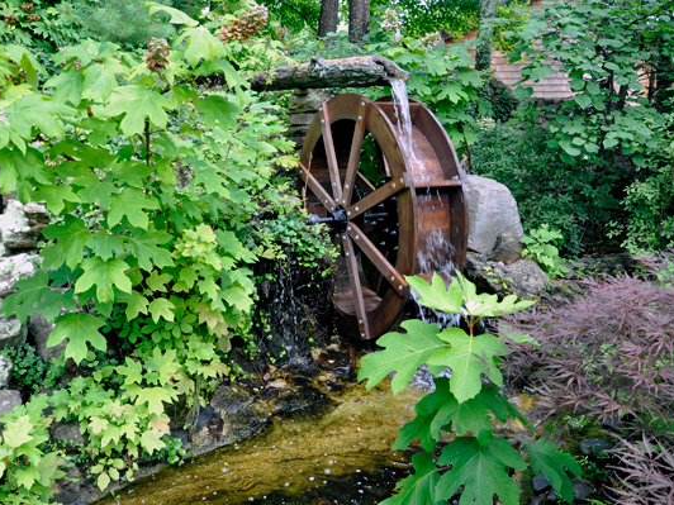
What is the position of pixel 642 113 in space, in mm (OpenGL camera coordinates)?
(3290, 1499, -5272)

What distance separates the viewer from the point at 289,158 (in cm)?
380

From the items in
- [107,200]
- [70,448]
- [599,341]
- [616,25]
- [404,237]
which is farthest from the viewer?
[616,25]

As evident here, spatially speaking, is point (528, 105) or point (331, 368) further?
point (528, 105)

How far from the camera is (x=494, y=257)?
491cm

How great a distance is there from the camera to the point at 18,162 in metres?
1.92

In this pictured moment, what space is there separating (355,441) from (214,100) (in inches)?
87.6

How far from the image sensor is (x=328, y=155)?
15.6ft

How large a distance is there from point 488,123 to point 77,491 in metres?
5.72

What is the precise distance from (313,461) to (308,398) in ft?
2.52

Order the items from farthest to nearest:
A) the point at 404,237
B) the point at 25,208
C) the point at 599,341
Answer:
the point at 404,237 > the point at 25,208 > the point at 599,341

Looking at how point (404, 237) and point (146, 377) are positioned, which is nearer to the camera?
point (146, 377)

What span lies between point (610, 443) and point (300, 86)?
401 centimetres

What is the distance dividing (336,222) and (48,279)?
2614 mm

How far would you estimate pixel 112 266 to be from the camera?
2.31 metres

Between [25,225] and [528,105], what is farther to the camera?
[528,105]

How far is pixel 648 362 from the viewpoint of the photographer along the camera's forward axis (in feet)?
4.51

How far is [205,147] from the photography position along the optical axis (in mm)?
3397

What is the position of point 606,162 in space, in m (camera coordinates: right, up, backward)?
(3.08, 1.03, -5.61)

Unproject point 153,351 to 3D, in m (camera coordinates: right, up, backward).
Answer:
(-1.08, -0.58, -2.90)

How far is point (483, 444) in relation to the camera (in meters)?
1.57

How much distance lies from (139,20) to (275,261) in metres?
4.04

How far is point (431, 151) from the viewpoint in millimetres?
4308
